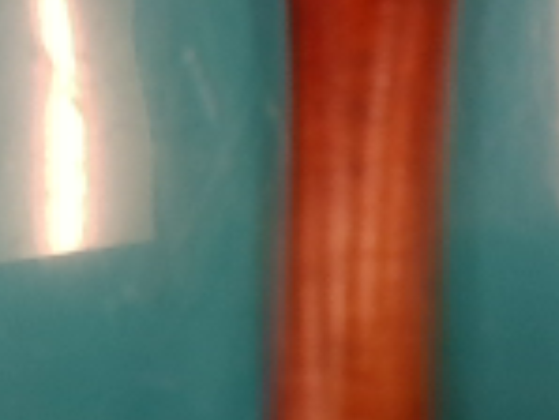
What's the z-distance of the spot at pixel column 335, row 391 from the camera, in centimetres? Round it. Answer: 7 centimetres
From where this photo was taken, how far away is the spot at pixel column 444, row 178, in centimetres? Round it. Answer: 7 centimetres
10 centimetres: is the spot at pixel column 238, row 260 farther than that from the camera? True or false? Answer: false
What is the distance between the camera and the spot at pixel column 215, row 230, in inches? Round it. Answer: 3 inches
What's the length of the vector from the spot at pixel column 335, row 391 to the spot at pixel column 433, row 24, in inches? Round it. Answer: 1 inch
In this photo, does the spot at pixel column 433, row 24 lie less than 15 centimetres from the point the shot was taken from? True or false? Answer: true
